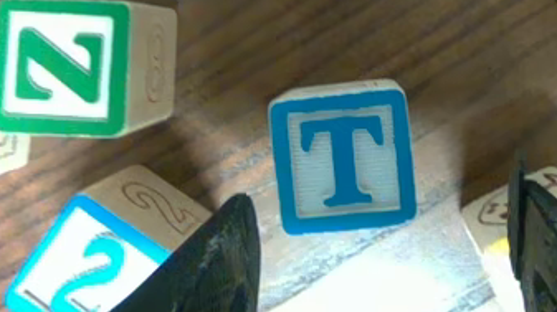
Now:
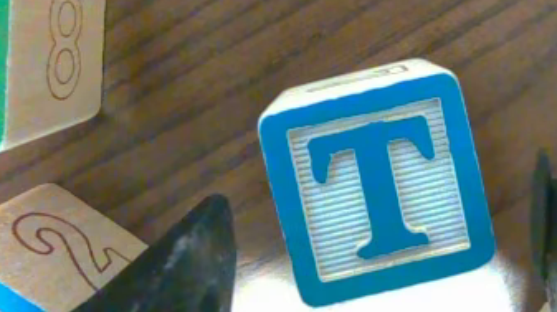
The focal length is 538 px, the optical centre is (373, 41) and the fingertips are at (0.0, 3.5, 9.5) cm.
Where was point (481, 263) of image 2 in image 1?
[405, 220]
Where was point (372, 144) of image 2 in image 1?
[343, 131]
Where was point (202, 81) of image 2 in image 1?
[247, 91]
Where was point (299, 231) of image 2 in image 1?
[287, 184]
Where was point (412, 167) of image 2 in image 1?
[368, 150]
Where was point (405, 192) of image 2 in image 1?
[361, 166]
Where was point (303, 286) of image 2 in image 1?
[285, 220]
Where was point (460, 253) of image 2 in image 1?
[393, 212]
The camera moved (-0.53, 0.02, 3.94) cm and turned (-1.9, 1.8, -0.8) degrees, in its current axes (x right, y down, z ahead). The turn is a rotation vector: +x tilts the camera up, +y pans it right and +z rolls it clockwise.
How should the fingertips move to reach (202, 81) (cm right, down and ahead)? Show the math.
Match in image 1: (247, 91)
Lens distortion: small
Without the rotation = (247, 91) rotated by (1.9, -1.8, 0.8) degrees = (229, 71)
Disparity in x = 229 - 202 = 27 px
Pixels from centre = 229 - 373 = -144 px
Depth = (focal length * move right - pixels from centre * move ahead) / disparity = (538 * (-0.53) - (-144) * 3.94) / 27 = (-285.14 - (-567.36)) / 27 = 282.22 / 27 = 10.5 cm
Right of the camera = (x - centre x) * depth / focal length = (202 - 373) * 10.5 / 538 = -3.3 cm
Down from the camera = (y - centre y) * depth / focal length = (81 - 41) * 10.5 / 538 = 0.8 cm
Offset = (right, down, depth) - fingertips = (-3.3, 0.8, 10.5) - (0.0, 3.5, 9.5) = (-3.3, -2.7, 1.0) cm
Between the fingers? no
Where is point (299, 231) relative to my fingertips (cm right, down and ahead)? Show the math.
Match in image 1: (287, 184)
Lens distortion: small
Without the rotation = (287, 184) rotated by (1.9, -1.8, 0.8) degrees = (268, 164)
Disparity in y = 164 - 231 = -67 px
Pixels from centre = 164 - 41 = 123 px
Depth = (focal length * move down - pixels from centre * move ahead) / disparity = (538 * 0.02 - 123 * 3.94) / (-67) = (10.76 - 484.62) / (-67) = -473.86 / (-67) = 7.1 cm
Right of the camera = (x - centre x) * depth / focal length = (299 - 373) * 7.1 / 538 = -1.0 cm
Down from the camera = (y - centre y) * depth / focal length = (231 - 41) * 7.1 / 538 = 2.5 cm
Offset = (right, down, depth) - fingertips = (-1.0, 2.5, 7.1) - (0.0, 3.5, 9.5) = (-1.0, -1.0, -2.4) cm
Between the fingers? no
